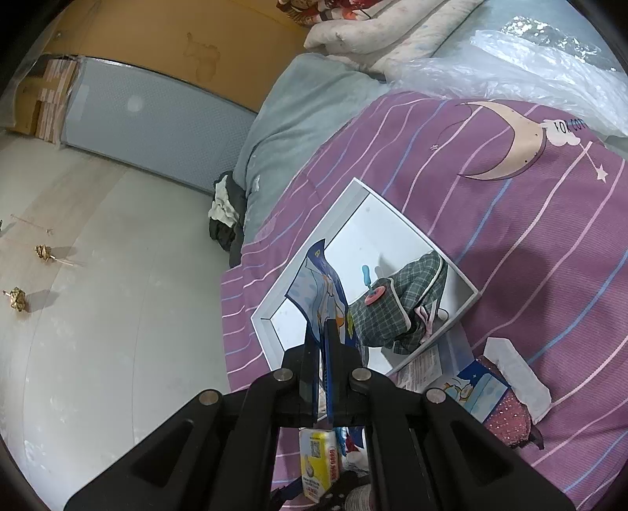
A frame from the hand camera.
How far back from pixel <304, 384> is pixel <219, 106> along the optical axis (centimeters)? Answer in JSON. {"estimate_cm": 67.4}
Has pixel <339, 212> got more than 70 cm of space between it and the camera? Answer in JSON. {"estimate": false}
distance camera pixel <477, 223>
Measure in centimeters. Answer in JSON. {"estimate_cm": 18.5}
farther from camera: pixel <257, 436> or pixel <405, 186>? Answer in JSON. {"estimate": "pixel <405, 186>"}
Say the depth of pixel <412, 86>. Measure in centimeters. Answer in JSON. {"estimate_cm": 28.5}
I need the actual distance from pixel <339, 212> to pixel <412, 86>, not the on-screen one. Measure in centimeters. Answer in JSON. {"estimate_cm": 24.7}
